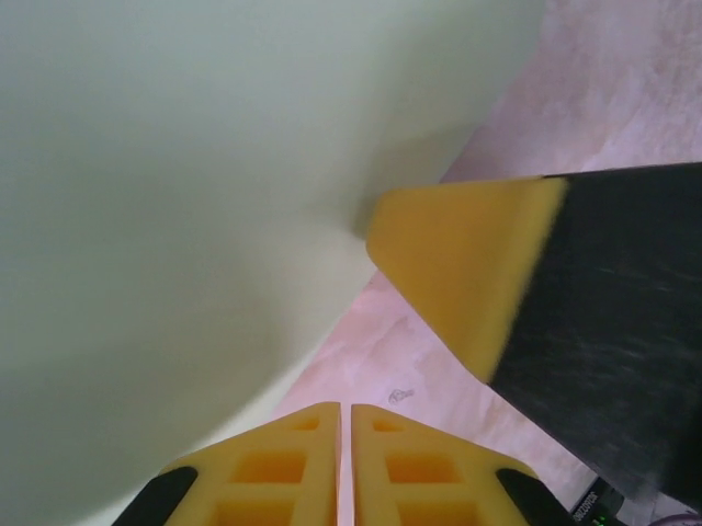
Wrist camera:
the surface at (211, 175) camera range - 9.2cm
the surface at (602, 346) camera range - 5.9cm
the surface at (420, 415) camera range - 16.7cm
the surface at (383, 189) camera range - 12.5cm
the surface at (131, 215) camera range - 8.3cm
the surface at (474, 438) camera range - 20.2cm
